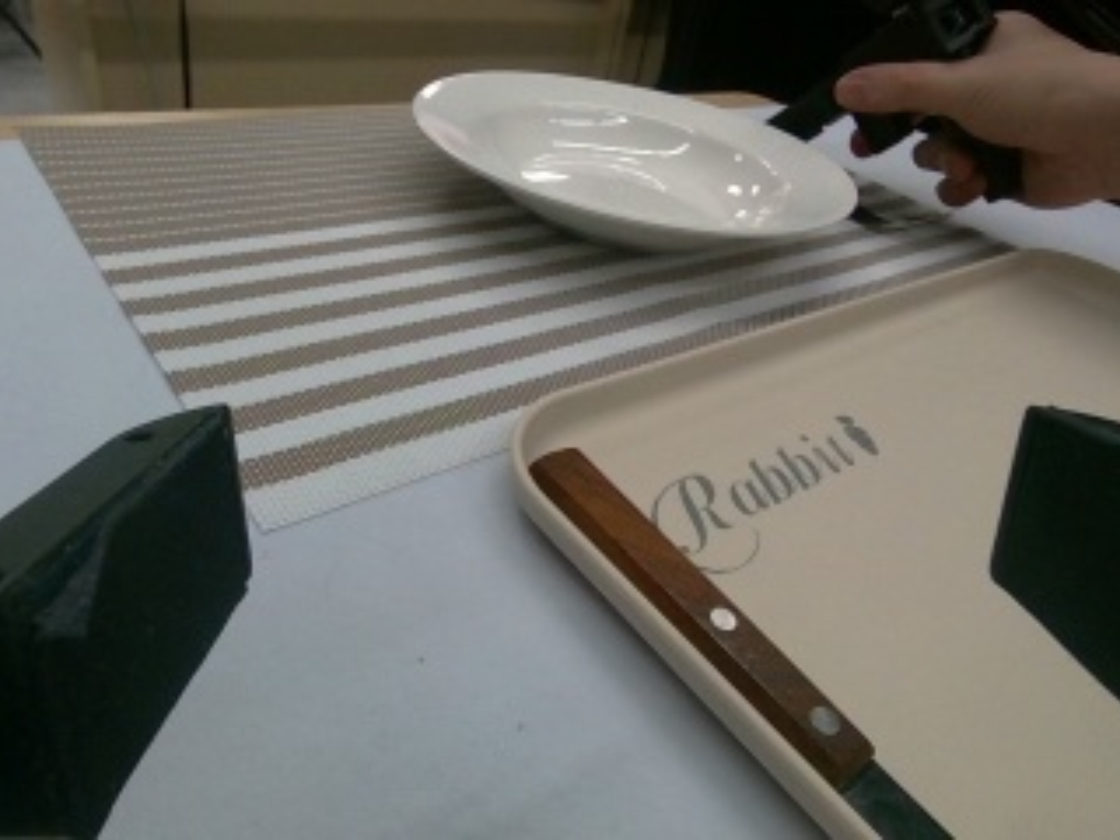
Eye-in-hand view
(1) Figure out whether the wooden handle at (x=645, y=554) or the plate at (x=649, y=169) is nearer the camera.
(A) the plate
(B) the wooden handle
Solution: (B) the wooden handle
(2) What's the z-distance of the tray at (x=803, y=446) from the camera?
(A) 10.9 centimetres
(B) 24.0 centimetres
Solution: (B) 24.0 centimetres
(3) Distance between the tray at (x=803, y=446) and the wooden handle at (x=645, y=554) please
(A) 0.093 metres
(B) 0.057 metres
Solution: (A) 0.093 metres
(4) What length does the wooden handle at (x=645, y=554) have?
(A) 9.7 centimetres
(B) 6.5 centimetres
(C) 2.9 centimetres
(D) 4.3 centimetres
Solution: (A) 9.7 centimetres
